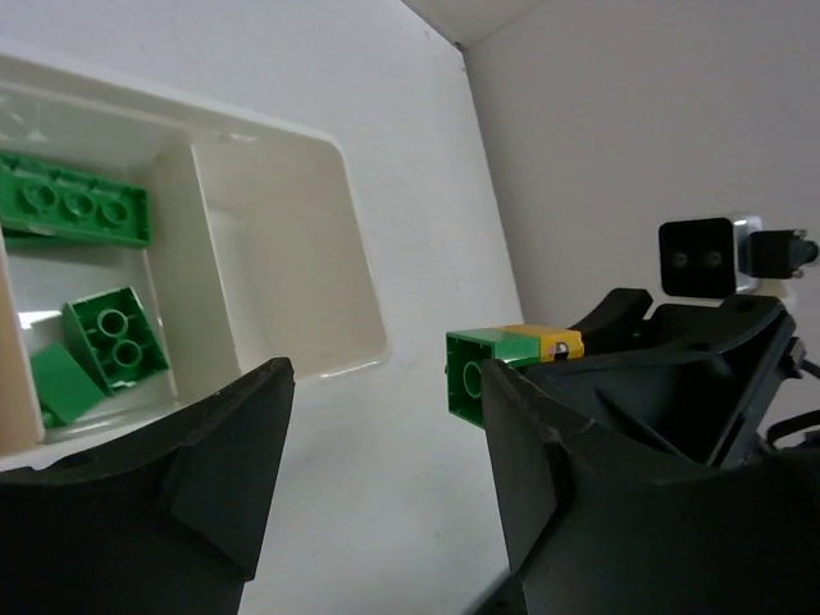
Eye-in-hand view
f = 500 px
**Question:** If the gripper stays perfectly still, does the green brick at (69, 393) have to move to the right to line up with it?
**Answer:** yes

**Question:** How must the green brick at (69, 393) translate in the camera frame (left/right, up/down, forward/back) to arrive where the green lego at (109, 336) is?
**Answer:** 0.1 centimeters to the right, 2.3 centimeters up and 2.5 centimeters forward

